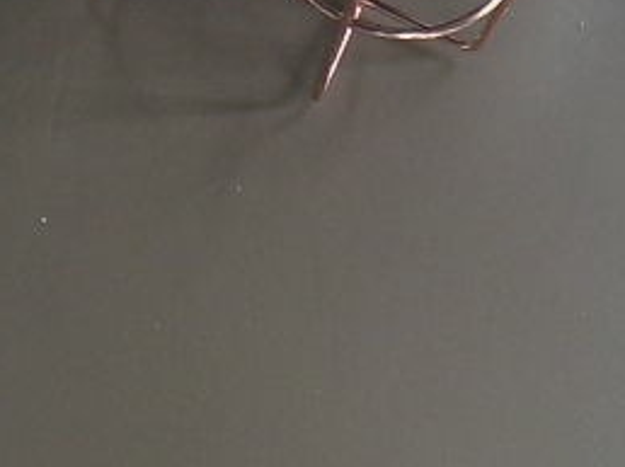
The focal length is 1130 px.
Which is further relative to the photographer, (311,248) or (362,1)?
(362,1)

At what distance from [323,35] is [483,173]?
75 mm

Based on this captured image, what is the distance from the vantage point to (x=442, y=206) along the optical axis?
15.77 inches

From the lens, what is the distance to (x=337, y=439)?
0.370m

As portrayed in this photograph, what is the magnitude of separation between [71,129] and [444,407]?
0.155m

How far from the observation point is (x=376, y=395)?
376 mm

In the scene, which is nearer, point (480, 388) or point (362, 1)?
point (480, 388)

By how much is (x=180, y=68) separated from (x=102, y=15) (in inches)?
1.23

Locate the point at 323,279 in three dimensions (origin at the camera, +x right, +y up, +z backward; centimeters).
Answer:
(0.4, -1.6, -38.6)

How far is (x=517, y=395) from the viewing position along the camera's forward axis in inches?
15.12

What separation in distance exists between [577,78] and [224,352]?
16.9 cm

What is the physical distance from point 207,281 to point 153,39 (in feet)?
0.286

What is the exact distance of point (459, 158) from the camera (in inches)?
16.03

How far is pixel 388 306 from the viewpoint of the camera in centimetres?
38.6

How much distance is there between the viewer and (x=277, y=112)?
0.401m

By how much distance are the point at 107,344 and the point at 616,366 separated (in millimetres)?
176

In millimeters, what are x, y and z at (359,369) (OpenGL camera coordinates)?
(16, -46, -378)

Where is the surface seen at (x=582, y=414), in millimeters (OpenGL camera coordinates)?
(95, -63, -386)

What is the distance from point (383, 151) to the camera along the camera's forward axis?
403 mm

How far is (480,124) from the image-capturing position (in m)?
0.413
